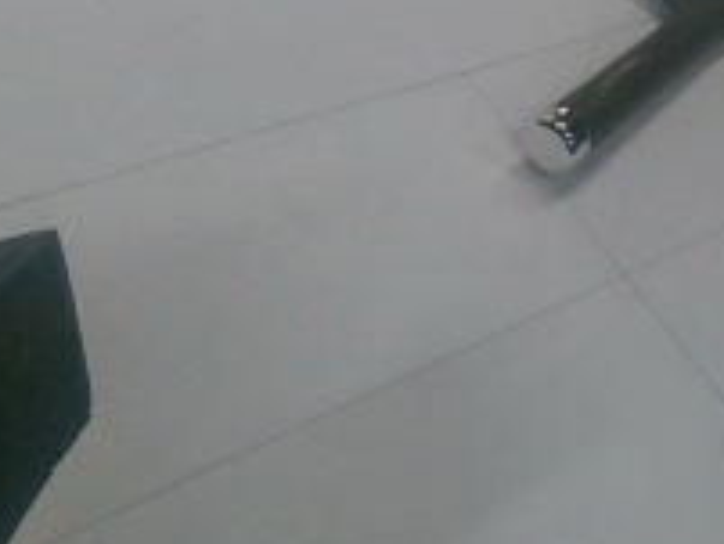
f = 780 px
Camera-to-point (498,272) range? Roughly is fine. 228mm
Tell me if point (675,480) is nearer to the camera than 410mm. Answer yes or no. Yes
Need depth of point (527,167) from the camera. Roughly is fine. 253mm
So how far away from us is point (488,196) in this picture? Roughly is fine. 244mm
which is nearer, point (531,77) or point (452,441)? Point (452,441)
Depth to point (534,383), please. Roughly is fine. 208mm
